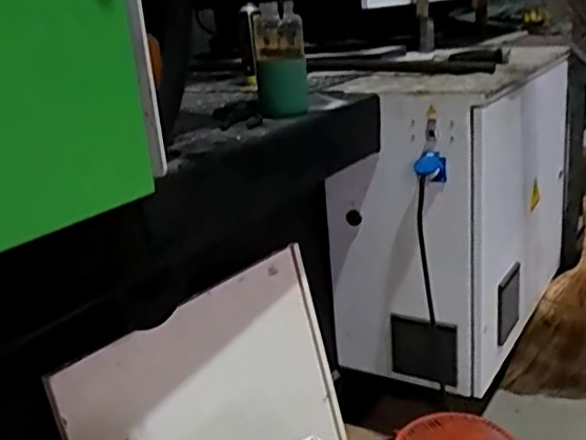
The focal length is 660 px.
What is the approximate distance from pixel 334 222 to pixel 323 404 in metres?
0.390

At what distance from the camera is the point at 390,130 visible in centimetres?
130.0

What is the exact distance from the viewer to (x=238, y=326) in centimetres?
111.3

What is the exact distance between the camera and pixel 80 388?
0.865 m

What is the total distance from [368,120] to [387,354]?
56.6cm

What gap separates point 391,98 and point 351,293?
0.459 meters

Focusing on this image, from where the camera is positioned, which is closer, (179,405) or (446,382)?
(179,405)

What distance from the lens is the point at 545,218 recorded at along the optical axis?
171.6 cm

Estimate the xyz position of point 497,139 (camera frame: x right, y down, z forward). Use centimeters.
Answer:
(39.3, -15.5, 128.1)

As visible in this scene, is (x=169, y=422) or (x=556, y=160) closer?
(x=169, y=422)

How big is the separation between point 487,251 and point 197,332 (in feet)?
2.061

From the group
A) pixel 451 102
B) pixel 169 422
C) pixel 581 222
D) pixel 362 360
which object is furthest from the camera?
pixel 581 222

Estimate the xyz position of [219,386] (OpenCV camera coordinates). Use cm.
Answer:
(-12.2, 27.7, 109.3)

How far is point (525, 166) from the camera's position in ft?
4.921

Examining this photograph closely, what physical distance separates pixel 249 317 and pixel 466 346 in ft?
1.622

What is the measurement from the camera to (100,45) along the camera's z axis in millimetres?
689

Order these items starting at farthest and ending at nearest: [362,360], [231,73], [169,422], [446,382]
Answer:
[231,73] > [362,360] > [446,382] > [169,422]

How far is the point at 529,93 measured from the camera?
1.444m

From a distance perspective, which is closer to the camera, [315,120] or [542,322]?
[315,120]

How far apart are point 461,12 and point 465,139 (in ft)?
5.076

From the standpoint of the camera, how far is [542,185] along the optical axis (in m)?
1.653

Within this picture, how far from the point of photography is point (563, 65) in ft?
5.500

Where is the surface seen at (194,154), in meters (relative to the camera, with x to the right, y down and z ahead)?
(-0.136, -0.090, 0.904)
